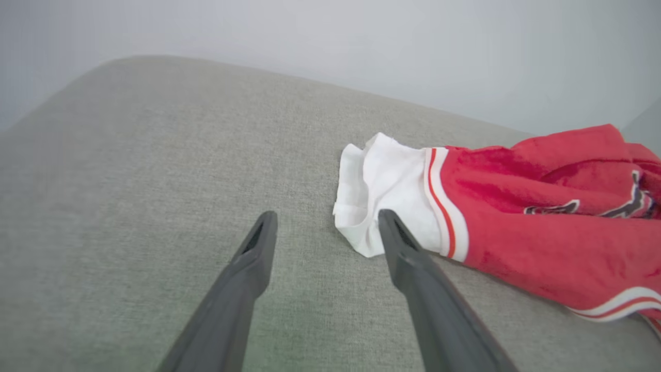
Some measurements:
Find the distance between point (262, 342) and the camera. Answer in a sentence.
Answer:
It's roughly 14.0 centimeters from the lens.
please estimate depth for point (466, 216)
Answer in a sentence.
Answer:
Its depth is about 17.5 centimeters.
What's the 3D distance point (400, 151) to point (466, 216)? Tell me briefly.
Answer:
Looks like 7.2 centimeters.
Can you tell how far point (400, 151) is from the camera? Tell me briefly.
Answer:
Roughly 21.4 centimeters.
